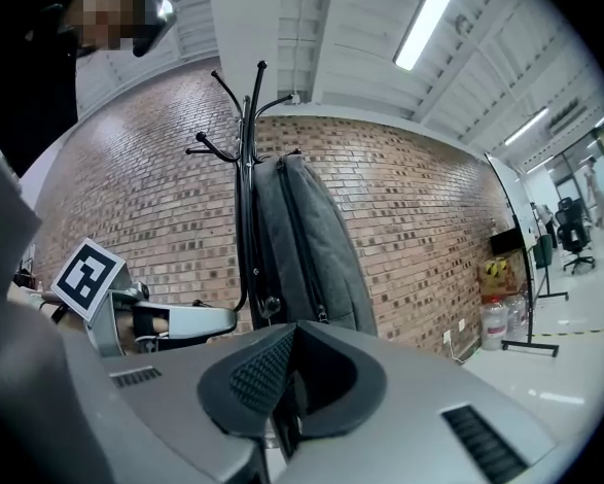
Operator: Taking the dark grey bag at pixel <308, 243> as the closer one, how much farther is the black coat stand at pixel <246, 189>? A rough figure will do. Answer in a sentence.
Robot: Measured from the camera, the black coat stand at pixel <246, 189> sits behind the dark grey bag at pixel <308, 243> by 14 cm.
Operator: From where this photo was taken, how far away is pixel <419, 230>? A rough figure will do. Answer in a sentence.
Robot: Pixel <419, 230> sits 102 cm from the camera.
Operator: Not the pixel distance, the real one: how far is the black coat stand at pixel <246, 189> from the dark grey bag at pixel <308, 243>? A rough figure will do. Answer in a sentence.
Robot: The distance separating the black coat stand at pixel <246, 189> and the dark grey bag at pixel <308, 243> is roughly 22 cm.
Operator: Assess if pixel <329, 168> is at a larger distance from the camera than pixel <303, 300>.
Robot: yes
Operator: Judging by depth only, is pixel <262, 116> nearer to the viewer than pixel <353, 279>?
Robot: no
